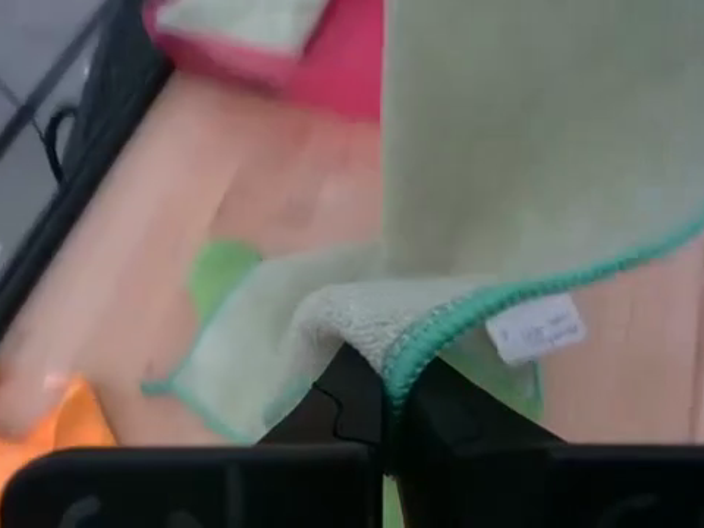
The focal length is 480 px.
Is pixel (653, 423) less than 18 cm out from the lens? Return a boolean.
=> False
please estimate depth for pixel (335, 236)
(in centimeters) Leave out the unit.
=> 38
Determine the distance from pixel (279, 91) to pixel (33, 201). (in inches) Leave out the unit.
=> 54
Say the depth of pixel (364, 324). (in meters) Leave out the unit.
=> 0.09
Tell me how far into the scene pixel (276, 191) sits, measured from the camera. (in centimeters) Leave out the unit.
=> 40
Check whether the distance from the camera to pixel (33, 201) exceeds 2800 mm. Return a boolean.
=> False
